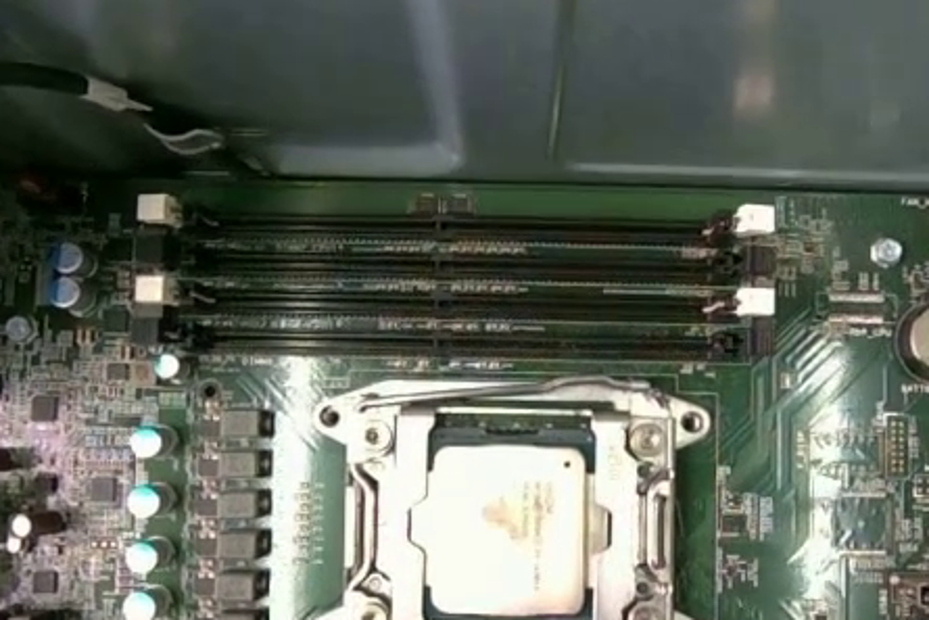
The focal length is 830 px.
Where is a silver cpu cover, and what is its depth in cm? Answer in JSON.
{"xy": [510, 506], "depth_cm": 20.6}
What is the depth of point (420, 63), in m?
0.16
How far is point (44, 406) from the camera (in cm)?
21.2
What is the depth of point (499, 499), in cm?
20.6
